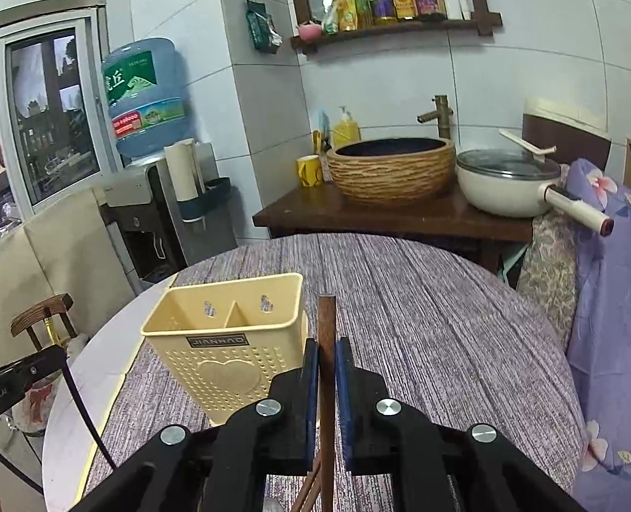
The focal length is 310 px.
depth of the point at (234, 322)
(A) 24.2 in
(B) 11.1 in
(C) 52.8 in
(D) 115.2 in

B

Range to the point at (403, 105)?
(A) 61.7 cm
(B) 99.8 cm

B

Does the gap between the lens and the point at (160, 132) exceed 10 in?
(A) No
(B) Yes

B

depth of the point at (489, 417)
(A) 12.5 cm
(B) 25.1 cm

B

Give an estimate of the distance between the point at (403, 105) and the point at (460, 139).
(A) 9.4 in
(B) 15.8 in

A

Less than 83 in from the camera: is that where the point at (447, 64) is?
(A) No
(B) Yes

B

